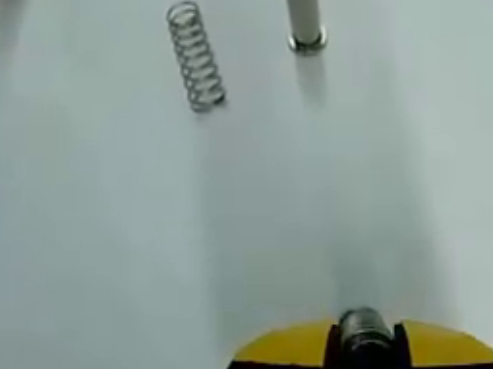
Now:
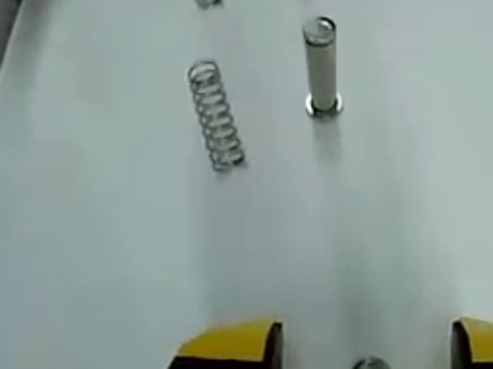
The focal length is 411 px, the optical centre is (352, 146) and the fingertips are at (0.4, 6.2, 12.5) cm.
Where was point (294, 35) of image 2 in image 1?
out of view
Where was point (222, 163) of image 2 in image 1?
[201, 103]
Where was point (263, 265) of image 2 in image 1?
[247, 211]
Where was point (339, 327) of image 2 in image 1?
[326, 276]
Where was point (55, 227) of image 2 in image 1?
[39, 185]
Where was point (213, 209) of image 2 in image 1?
[194, 153]
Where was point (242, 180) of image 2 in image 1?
[223, 120]
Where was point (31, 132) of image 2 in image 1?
[16, 90]
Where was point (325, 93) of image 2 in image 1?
[308, 26]
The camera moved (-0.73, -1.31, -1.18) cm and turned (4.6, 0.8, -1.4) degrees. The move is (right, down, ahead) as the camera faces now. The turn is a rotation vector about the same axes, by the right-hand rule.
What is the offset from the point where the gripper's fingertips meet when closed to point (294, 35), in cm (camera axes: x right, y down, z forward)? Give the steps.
Same point in image 1: out of view, so can't triangulate
Depth ≈ 20.5 cm
Right of the camera ≈ -3.0 cm
Down from the camera ≈ -5.7 cm
From the fingertips = (right, down, depth) - fingertips = (-3.0, -5.7, 20.5) - (0.4, 6.2, 12.5) = (-3.4, -11.9, 8.0) cm
Would the fingertips close on that exact spot? no
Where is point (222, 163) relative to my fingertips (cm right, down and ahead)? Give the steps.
Same point in image 1: (201, 103)
Lens distortion: too large to triangulate
Depth ≈ 17.7 cm
Right of the camera ≈ -5.8 cm
Down from the camera ≈ 0.8 cm
From the fingertips = (right, down, depth) - fingertips = (-5.8, 0.8, 17.7) - (0.4, 6.2, 12.5) = (-6.2, -5.4, 5.2) cm
Would the fingertips close on that exact spot? no
